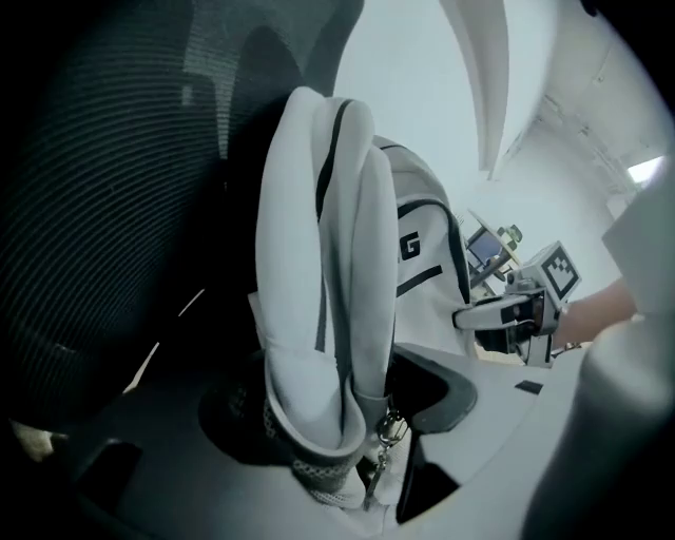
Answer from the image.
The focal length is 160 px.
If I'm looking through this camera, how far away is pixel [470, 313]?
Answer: 16.8 centimetres
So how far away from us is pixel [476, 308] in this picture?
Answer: 16.6 centimetres
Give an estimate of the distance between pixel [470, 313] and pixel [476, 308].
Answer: 1.0 centimetres
